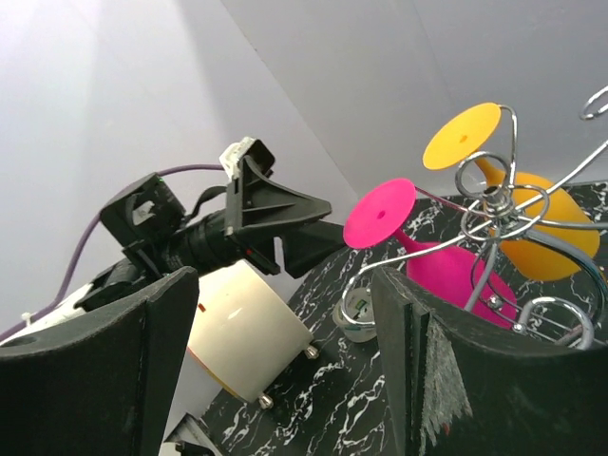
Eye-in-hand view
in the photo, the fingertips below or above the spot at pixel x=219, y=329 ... above
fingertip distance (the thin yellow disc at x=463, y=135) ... 25.3 cm
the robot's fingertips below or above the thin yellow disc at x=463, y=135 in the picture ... below
